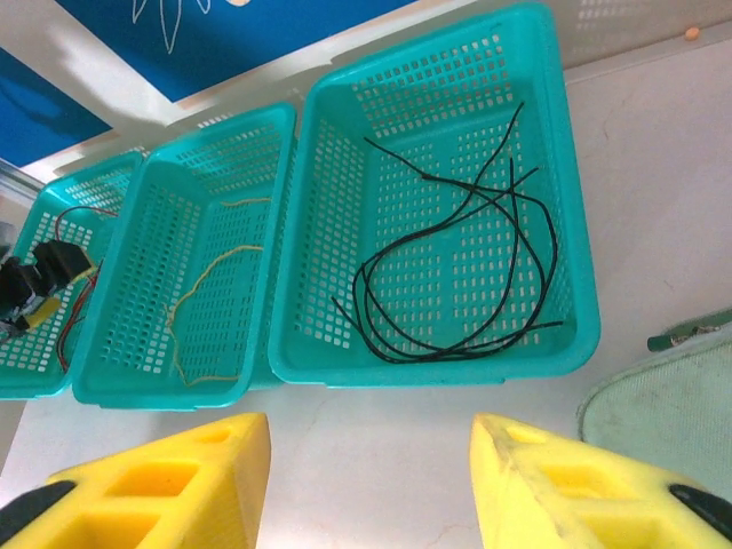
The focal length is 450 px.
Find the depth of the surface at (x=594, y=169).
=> 43.4 centimetres
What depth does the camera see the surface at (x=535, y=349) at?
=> 38.7 centimetres
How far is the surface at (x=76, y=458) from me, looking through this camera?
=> 61.3 centimetres
